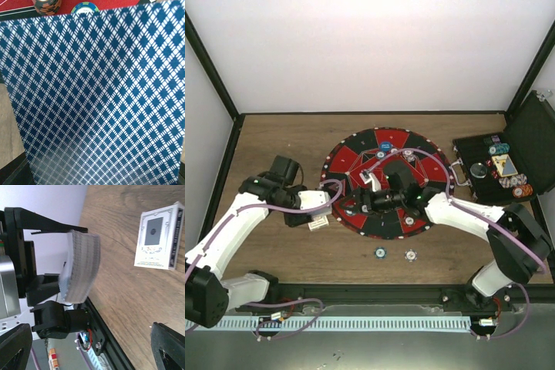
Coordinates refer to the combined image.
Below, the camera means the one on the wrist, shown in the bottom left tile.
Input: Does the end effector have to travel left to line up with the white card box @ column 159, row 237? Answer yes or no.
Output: No.
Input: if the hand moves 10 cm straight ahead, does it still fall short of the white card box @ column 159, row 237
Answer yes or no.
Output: Yes.
